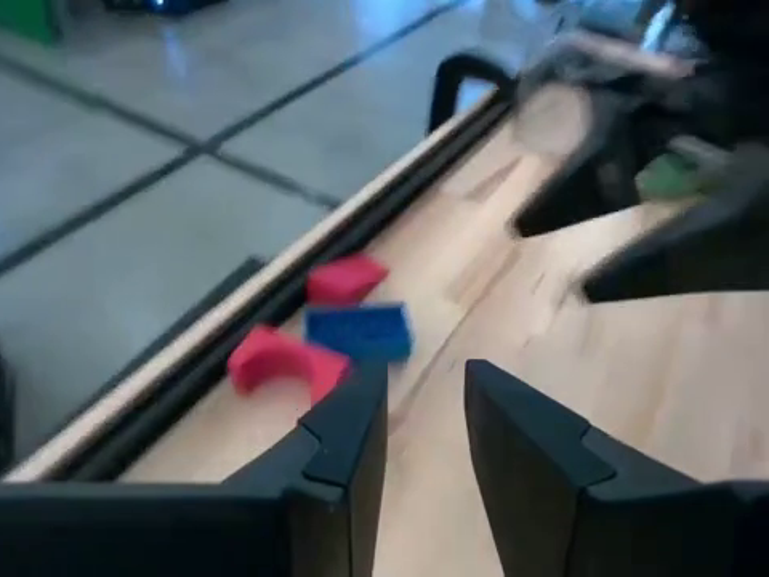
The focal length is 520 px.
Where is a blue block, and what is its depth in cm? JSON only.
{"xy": [366, 330], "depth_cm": 31.5}
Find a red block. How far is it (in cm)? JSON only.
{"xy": [345, 279], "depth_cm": 34.7}
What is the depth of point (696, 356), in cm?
34.0
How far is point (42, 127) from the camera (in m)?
2.102
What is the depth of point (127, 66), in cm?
253.3
